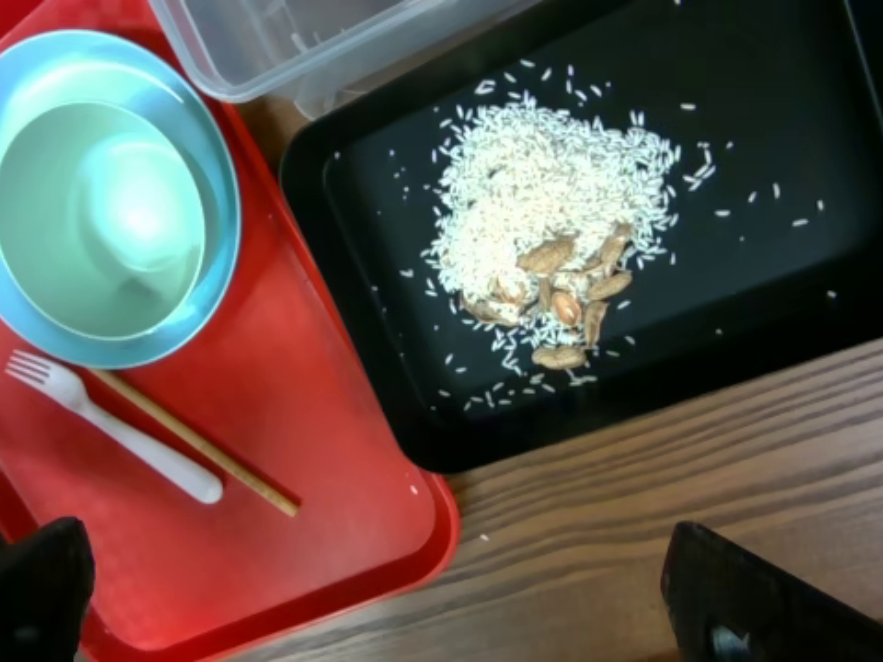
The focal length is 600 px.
<question>Figure out the three-component gripper-frame offset to the bowl at column 70, row 67.
[a] 168 millimeters right / 67 millimeters down / 279 millimeters forward
[b] 168 millimeters right / 67 millimeters up / 279 millimeters forward
[c] 168 millimeters left / 67 millimeters up / 279 millimeters forward
[d] 168 millimeters left / 67 millimeters down / 279 millimeters forward</question>
<answer>c</answer>
<question>Is 700 millimeters more than the distance from the fingertips to the red tray at column 225, row 572?
[a] No
[b] Yes</question>
<answer>b</answer>
<question>Is the separation between the black tray at column 821, row 81 and the tool tip below 400 millimeters?
[a] Yes
[b] No</question>
<answer>a</answer>
